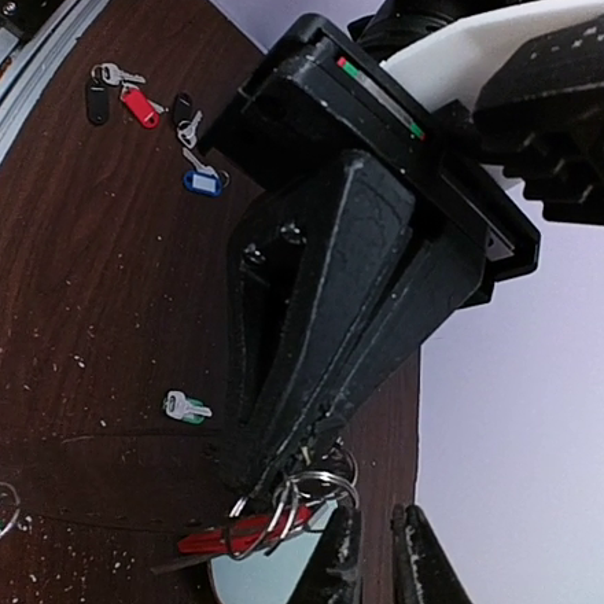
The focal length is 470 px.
For the fingertips to meet the red-tagged key at 135,99, what sideways, vertical and forward/back shift is required?
[A] 0.23 metres to the right, 0.09 metres up and 0.37 metres forward
[B] 0.23 metres to the left, 0.09 metres down and 0.37 metres forward
[C] 0.23 metres to the left, 0.09 metres up and 0.37 metres forward
[D] 0.23 metres to the right, 0.09 metres down and 0.37 metres forward
-> C
